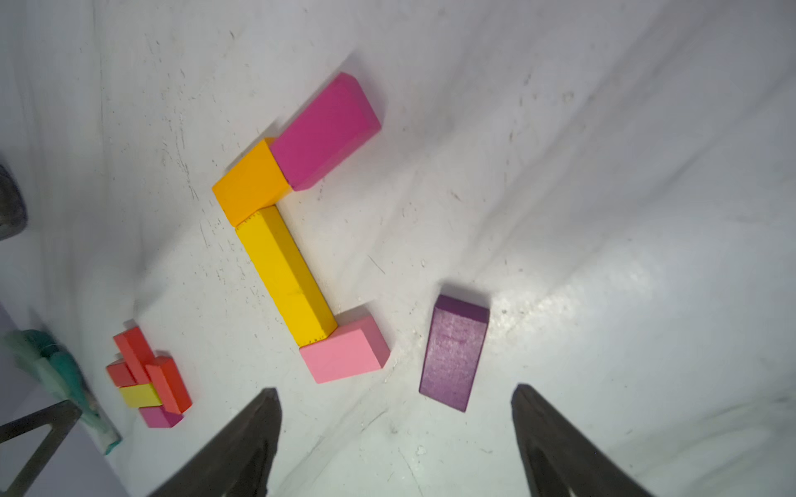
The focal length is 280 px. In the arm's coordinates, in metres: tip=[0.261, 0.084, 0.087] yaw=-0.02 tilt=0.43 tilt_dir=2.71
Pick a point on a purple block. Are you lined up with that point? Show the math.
Purple block: at (460, 319)
Going straight down, the gripper lands at: (440, 311)
Error right in the picture ≈ 0.010 m
Error up in the picture ≈ -0.003 m
Picture right, in the arm's axes = (cos(yaw), sin(yaw)) = (cos(-0.02), sin(-0.02)) = (1.000, -0.020)
Picture up, in the arm's axes = (-sin(yaw), cos(yaw)) = (0.020, 1.000)
Move = error right * picture right + error up * picture up = 0.010 * (1.000, -0.020) + (-0.003) * (0.020, 1.000) = (0.010, -0.003) m
Target = tip + move = (0.261, 0.084) + (0.010, -0.003) = (0.271, 0.081) m
Distance to move = sqrt(0.010^2 + (-0.003)^2) = 0.010 m
Lined up (within 0.02 m)? 0.010 < 0.02, so yes
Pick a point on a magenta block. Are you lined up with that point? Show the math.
Magenta block: at (336, 125)
Going straight down, the gripper lands at: (440, 311)
Error right in the picture ≈ -0.058 m
Error up in the picture ≈ 0.088 m
Picture right, in the arm's axes = (cos(yaw), sin(yaw)) = (cos(-0.02), sin(-0.02)) = (1.000, -0.020)
Picture up, in the arm's axes = (-sin(yaw), cos(yaw)) = (0.020, 1.000)
Move = error right * picture right + error up * picture up = -0.058 * (1.000, -0.020) + 0.088 * (0.020, 1.000) = (-0.056, 0.089) m
Target = tip + move = (0.261, 0.084) + (-0.056, 0.089) = (0.205, 0.173) m
Distance to move = sqrt((-0.056)^2 + 0.089^2) = 0.105 m
Lined up (within 0.02 m)? 0.105 >= 0.02, so no
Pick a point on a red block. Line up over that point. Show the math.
Red block: at (167, 380)
Going straight down, the gripper lands at: (440, 311)
Error right in the picture ≈ -0.293 m
Error up in the picture ≈ -0.146 m
Picture right, in the arm's axes = (cos(yaw), sin(yaw)) = (cos(-0.02), sin(-0.02)) = (1.000, -0.020)
Picture up, in the arm's axes = (-sin(yaw), cos(yaw)) = (0.020, 1.000)
Move = error right * picture right + error up * picture up = -0.293 * (1.000, -0.020) + (-0.146) * (0.020, 1.000) = (-0.296, -0.140) m
Target = tip + move = (0.261, 0.084) + (-0.296, -0.140) = (-0.035, -0.056) m
Distance to move = sqrt((-0.296)^2 + (-0.140)^2) = 0.327 m
Already lined up (within 0.02 m)? 0.327 >= 0.02, so no
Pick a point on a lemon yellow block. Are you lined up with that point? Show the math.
Lemon yellow block: at (263, 233)
Going straight down, the gripper lands at: (440, 311)
Error right in the picture ≈ -0.118 m
Error up in the picture ≈ 0.029 m
Picture right, in the arm's axes = (cos(yaw), sin(yaw)) = (cos(-0.02), sin(-0.02)) = (1.000, -0.020)
Picture up, in the arm's axes = (-sin(yaw), cos(yaw)) = (0.020, 1.000)
Move = error right * picture right + error up * picture up = -0.118 * (1.000, -0.020) + 0.029 * (0.020, 1.000) = (-0.117, 0.031) m
Target = tip + move = (0.261, 0.084) + (-0.117, 0.031) = (0.144, 0.115) m
Distance to move = sqrt((-0.117)^2 + 0.031^2) = 0.121 m
Lined up (within 0.02 m)? 0.121 >= 0.02, so no
